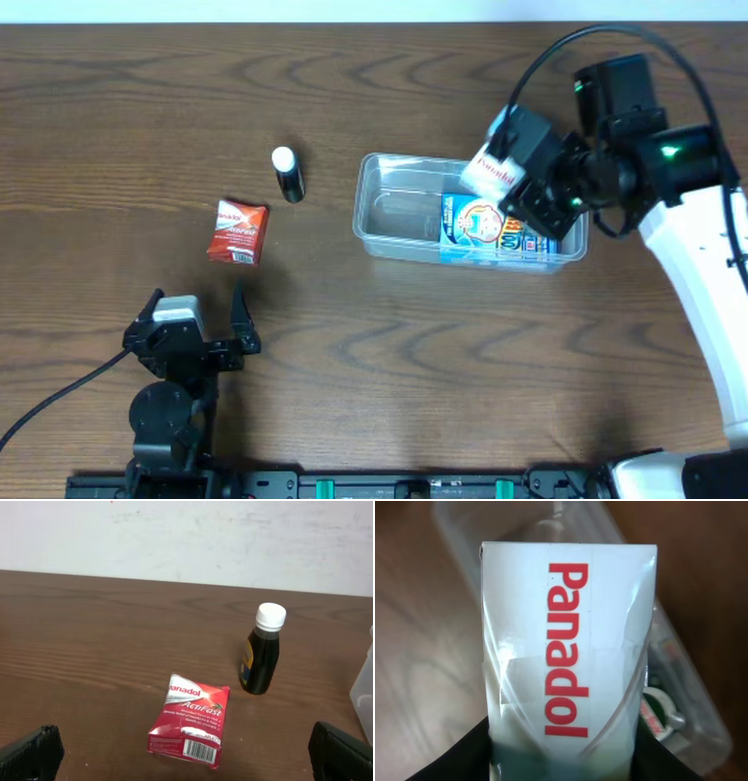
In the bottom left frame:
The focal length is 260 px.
Where is the red Panadol ActiFast packet near (x=190, y=721) left-right relative to the gripper fingers, and how far? Use a full sentence. Taken left-right from the claw, the red Panadol ActiFast packet near (x=190, y=721) is located 1.1 cm to the right.
What's the approach-axis offset to the red Panadol ActiFast packet near (x=190, y=721) from the fingertips? Use a full sentence. The along-axis distance from the fingertips to the red Panadol ActiFast packet near (x=190, y=721) works out to 12.1 cm.
If the hand keeps moving straight where it points, how far until the fingertips are level with the dark bottle near (x=261, y=650)? Use a full sentence. Along the tool axis, the dark bottle near (x=261, y=650) sits beyond the tool tip by 18.6 cm.
gripper has to go right for the dark bottle near (x=261, y=650)? (yes/no) yes
